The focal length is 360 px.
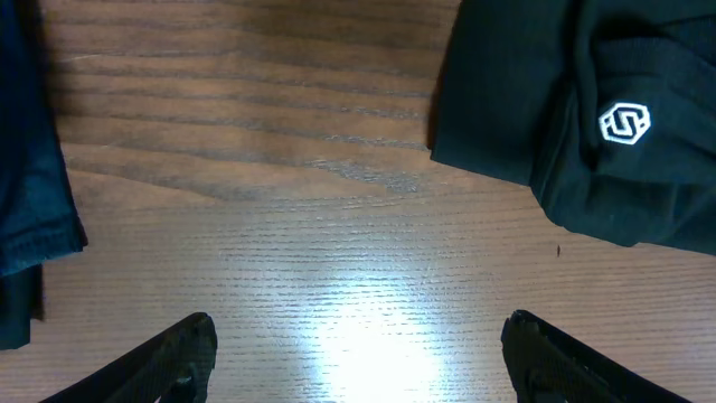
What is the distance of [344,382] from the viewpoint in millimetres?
208

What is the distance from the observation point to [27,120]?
0.516 ft

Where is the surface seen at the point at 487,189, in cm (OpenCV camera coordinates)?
(6.6, -0.7, 19.0)

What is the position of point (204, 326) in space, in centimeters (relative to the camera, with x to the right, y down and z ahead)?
(-3.9, 3.1, 9.0)

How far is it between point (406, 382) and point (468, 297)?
0.203ft

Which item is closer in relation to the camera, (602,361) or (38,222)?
(602,361)

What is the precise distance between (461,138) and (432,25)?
0.055 m

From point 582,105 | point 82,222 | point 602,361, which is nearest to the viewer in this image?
point 602,361

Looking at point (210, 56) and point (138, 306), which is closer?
point (210, 56)

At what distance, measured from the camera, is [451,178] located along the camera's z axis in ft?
0.616

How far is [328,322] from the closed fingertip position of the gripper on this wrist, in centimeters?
11.1

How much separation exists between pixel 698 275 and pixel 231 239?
0.862 ft

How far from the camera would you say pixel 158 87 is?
17.1 centimetres

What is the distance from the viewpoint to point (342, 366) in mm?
206

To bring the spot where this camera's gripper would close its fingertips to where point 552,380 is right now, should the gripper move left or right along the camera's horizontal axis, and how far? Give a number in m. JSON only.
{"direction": "right", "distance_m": 0.040}

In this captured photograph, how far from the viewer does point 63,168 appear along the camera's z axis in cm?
17.3

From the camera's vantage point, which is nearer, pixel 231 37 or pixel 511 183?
pixel 231 37

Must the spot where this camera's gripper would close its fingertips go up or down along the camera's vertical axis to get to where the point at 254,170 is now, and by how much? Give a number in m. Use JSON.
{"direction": "up", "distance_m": 0.049}

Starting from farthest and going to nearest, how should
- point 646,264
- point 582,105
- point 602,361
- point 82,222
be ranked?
1. point 646,264
2. point 82,222
3. point 582,105
4. point 602,361

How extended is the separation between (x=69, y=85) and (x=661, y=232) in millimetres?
291

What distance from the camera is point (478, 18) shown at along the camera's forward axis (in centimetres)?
17.1

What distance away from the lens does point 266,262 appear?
0.191m

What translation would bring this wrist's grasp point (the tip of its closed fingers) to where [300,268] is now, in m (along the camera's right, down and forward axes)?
(-0.031, 0.001, 0.098)

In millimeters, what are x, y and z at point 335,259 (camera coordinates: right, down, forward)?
(-14, 30, 193)

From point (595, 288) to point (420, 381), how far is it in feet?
0.372

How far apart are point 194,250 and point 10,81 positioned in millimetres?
103

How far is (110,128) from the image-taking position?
0.173 m
